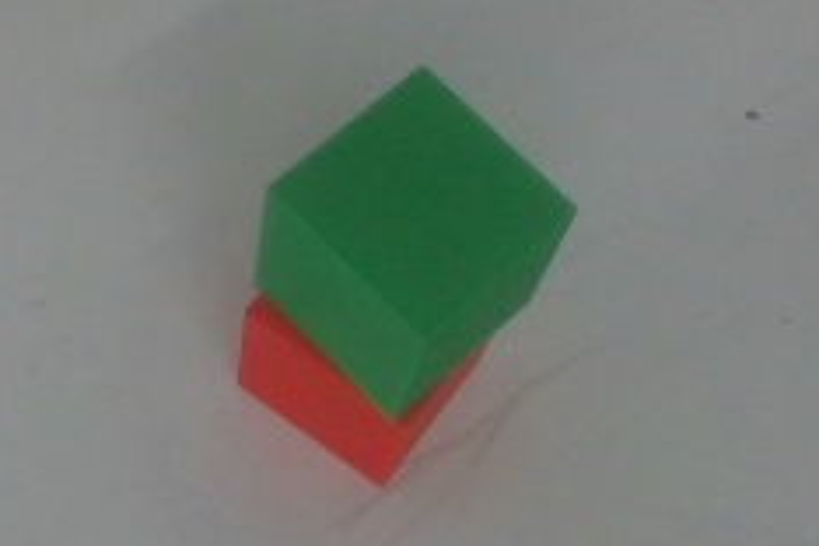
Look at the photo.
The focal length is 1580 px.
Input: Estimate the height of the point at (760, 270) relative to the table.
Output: 0.0 cm
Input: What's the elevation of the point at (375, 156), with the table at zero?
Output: 11.3 cm
